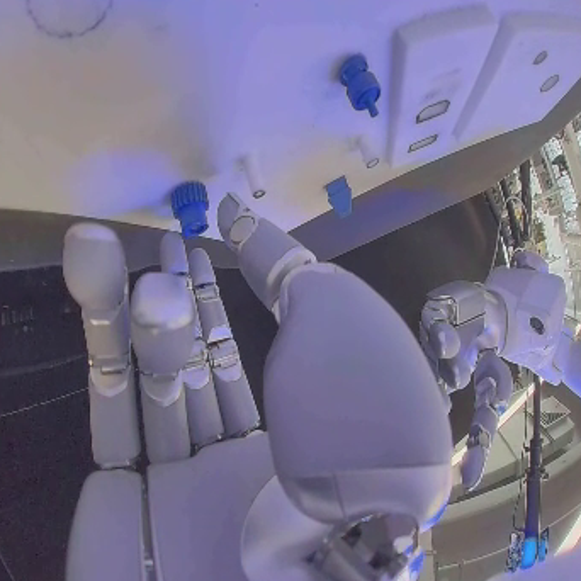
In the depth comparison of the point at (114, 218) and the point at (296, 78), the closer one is the point at (296, 78).
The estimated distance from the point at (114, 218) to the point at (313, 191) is 15.2 cm.
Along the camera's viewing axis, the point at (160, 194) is 10.9 cm out.
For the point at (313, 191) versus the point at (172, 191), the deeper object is the point at (313, 191).
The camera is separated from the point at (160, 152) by 8.3 cm.
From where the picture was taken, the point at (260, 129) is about 10.0 cm away.
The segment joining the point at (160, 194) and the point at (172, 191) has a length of 0.7 cm.
